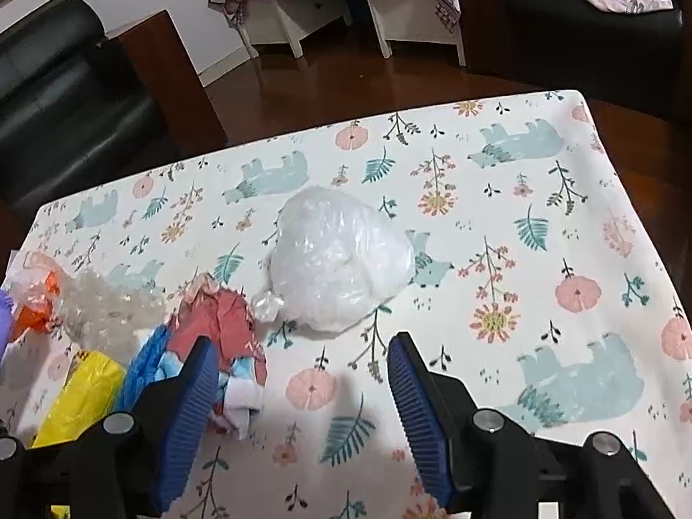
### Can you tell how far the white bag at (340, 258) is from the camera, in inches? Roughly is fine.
About 7 in.

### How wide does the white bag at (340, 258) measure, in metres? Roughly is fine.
About 0.06 m.

